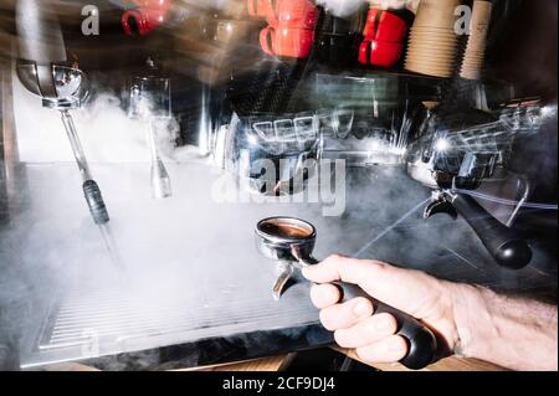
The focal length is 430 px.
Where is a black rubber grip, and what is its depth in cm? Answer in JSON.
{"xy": [404, 329], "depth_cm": 47.4}
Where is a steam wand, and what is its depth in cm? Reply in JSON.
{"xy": [92, 190], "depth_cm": 57.0}
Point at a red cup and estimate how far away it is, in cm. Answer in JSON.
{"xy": [287, 41], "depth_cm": 66.3}
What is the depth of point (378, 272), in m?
0.546
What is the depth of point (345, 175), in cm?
84.6
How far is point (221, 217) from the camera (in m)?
0.758
